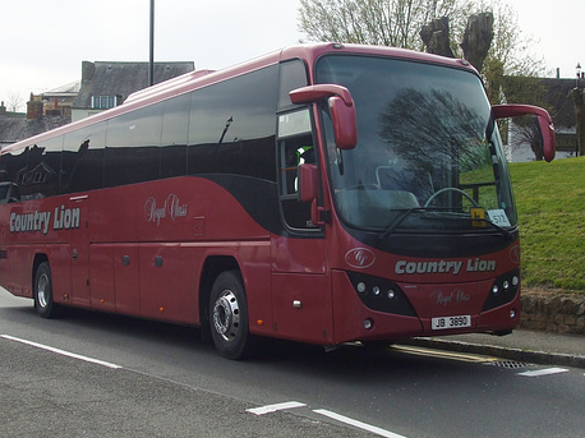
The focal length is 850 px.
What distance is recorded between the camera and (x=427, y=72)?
9.89 metres

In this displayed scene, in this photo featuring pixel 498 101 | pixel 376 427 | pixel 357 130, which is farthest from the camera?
pixel 498 101

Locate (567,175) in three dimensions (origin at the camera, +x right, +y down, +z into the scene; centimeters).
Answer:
(668, -106, 2081)

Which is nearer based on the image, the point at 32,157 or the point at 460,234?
the point at 460,234

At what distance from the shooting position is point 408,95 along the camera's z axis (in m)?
9.60

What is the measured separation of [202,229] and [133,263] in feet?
8.40

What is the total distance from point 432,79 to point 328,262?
2.62 m

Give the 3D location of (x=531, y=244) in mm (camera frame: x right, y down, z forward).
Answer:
(4288, 455, 15376)

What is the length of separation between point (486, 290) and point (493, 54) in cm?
3784

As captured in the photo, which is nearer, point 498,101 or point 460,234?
point 460,234

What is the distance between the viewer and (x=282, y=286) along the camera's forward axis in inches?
376

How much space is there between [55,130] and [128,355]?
7563mm

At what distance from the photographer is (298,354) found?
37.6ft

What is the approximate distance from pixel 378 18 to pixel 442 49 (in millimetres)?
25221

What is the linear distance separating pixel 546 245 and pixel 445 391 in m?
7.13

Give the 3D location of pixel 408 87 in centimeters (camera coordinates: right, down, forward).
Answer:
(131, -149, 965)

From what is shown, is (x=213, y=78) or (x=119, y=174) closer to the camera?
(x=213, y=78)

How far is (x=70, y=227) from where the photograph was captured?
16.0 m

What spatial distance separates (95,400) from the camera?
8284mm

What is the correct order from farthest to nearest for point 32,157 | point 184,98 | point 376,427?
point 32,157, point 184,98, point 376,427

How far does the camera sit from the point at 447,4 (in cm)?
4567

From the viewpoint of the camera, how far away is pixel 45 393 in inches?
340

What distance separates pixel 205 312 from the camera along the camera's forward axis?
37.4 ft
